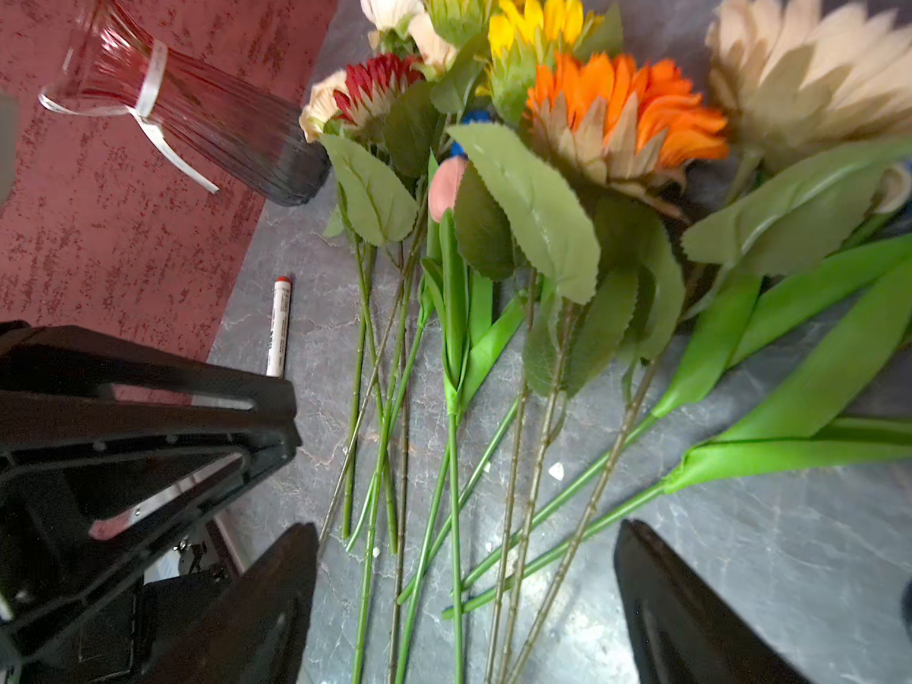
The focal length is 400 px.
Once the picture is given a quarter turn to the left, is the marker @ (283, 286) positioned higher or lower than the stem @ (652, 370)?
Lower.
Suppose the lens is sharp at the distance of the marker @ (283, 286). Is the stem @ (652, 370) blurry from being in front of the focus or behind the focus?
In front of the focus.
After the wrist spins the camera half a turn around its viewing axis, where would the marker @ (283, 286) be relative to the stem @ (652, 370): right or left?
Right.
